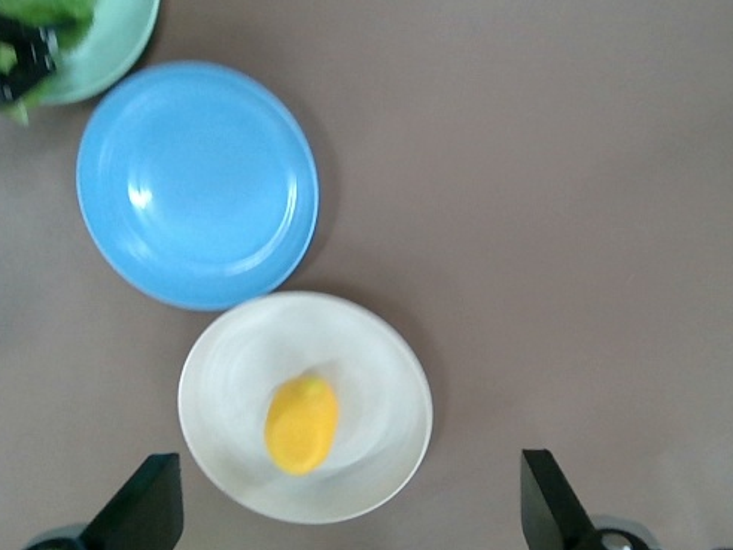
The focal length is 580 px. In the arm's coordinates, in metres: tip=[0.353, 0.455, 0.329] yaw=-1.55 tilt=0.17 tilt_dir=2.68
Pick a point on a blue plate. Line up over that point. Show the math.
Blue plate: at (198, 187)
Going straight down, the gripper lands at: (403, 219)
Gap right in the picture ~ -0.172 m
Gap up in the picture ~ 0.029 m
Picture right, in the arm's axes = (cos(yaw), sin(yaw)) = (cos(-1.55), sin(-1.55)) = (0.021, -1.000)
Picture up, in the arm's axes = (-sin(yaw), cos(yaw)) = (1.000, 0.021)
Move = gap right * picture right + gap up * picture up = -0.172 * (0.021, -1.000) + 0.029 * (1.000, 0.021) = (0.025, 0.173) m
Target = tip + move = (0.353, 0.455) + (0.025, 0.173) = (0.378, 0.628) m
Length of the move = sqrt(0.025**2 + 0.173**2) = 0.175 m
Lined up already (within 0.02 m)? 0.175 >= 0.02, so no
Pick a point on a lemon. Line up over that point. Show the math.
Lemon: at (304, 407)
Going straight down, the gripper lands at: (403, 219)
Gap right in the picture ~ -0.079 m
Gap up in the picture ~ -0.144 m
Picture right, in the arm's axes = (cos(yaw), sin(yaw)) = (cos(-1.55), sin(-1.55)) = (0.021, -1.000)
Picture up, in the arm's axes = (-sin(yaw), cos(yaw)) = (1.000, 0.021)
Move = gap right * picture right + gap up * picture up = -0.079 * (0.021, -1.000) + (-0.144) * (1.000, 0.021) = (-0.146, 0.076) m
Target = tip + move = (0.353, 0.455) + (-0.146, 0.076) = (0.207, 0.531) m
Length of the move = sqrt((-0.146)**2 + 0.076**2) = 0.165 m
Lined up already (within 0.02 m)? 0.165 >= 0.02, so no
